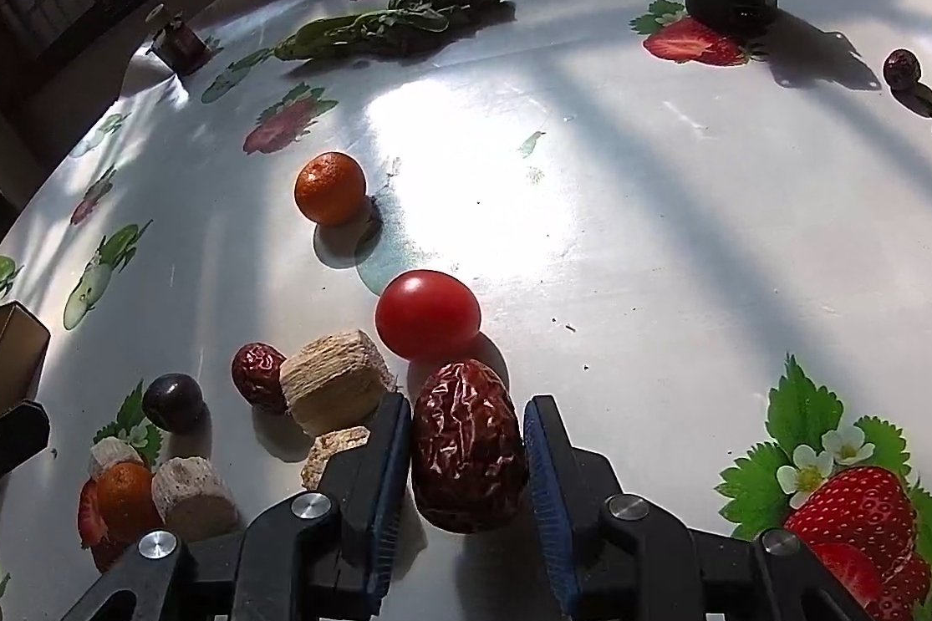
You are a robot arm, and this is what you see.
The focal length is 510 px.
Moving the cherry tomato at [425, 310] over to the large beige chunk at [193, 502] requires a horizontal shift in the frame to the left.
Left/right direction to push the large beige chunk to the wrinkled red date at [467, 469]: right.
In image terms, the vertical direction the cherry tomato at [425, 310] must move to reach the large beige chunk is down.
